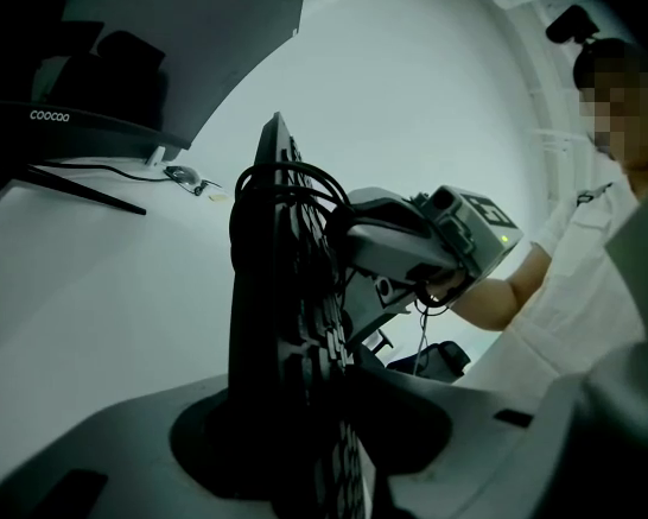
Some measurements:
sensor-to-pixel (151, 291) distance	145 mm
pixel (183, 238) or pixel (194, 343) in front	pixel (194, 343)
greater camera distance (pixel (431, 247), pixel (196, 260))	pixel (196, 260)
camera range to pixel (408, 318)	1517 mm
